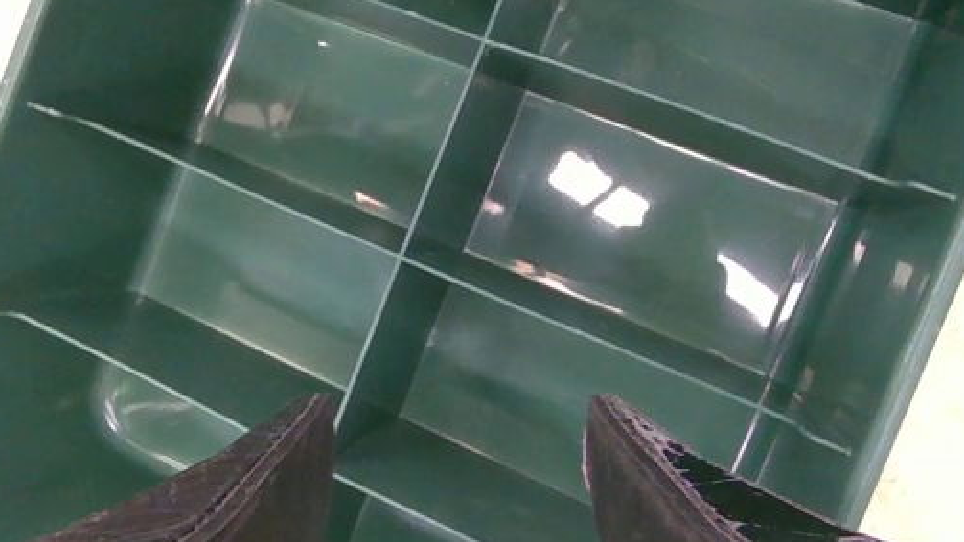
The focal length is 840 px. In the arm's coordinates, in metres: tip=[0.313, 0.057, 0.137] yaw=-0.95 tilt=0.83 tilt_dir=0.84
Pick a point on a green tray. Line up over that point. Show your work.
Green tray: pixel (512, 106)
Where the gripper would land: (546, 339)
Error right in the picture: about -0.009 m
Error up in the picture: about 0.075 m
Picture right, in the arm's axes = (cos(yaw), sin(yaw)) = (cos(-0.95), sin(-0.95)) = (0.582, -0.813)
Picture up, in the arm's axes = (-sin(yaw), cos(yaw)) = (0.813, 0.582)
Move = error right * picture right + error up * picture up = -0.009 * (0.582, -0.813) + 0.075 * (0.813, 0.582) = (0.056, 0.051) m
Goal = tip + move = (0.313, 0.057) + (0.056, 0.051) = (0.369, 0.108) m
Length of the move = sqrt(0.056^2 + 0.051^2) = 0.076 m
Lined up already (within 0.02 m)? 0.076 >= 0.02, so no
